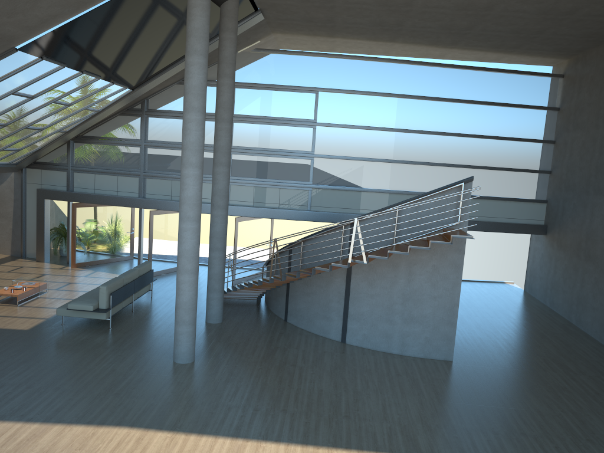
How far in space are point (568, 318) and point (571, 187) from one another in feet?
11.7

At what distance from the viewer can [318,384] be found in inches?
346

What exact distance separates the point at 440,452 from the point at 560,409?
9.23ft

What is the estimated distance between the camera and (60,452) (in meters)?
6.37

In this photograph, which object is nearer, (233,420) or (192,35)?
(233,420)

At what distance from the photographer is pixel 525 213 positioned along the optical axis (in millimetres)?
15840

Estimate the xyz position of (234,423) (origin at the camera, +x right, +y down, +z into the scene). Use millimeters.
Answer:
(-947, 2766, 7334)

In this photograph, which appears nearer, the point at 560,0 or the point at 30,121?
the point at 560,0

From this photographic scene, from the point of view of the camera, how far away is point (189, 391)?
8.21 metres

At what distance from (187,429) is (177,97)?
1046 centimetres

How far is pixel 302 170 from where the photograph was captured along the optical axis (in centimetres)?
1512

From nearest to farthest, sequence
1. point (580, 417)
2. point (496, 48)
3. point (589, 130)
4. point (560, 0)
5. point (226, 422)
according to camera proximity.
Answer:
point (226, 422), point (580, 417), point (560, 0), point (589, 130), point (496, 48)

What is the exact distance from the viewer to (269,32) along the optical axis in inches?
560

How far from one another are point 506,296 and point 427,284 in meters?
7.02

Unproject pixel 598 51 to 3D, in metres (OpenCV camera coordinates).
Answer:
(7.57, -4.48, 13.36)

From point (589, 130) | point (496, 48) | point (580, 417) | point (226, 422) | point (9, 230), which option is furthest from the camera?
point (9, 230)

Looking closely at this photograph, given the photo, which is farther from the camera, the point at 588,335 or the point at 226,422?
the point at 588,335

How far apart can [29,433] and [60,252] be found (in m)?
11.6

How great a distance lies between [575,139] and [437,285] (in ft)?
23.7

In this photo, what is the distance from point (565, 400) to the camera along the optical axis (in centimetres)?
885

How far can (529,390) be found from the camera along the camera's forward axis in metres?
9.16

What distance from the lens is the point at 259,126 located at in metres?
15.0

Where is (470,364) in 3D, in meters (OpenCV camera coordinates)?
(3.28, 2.69, 10.18)
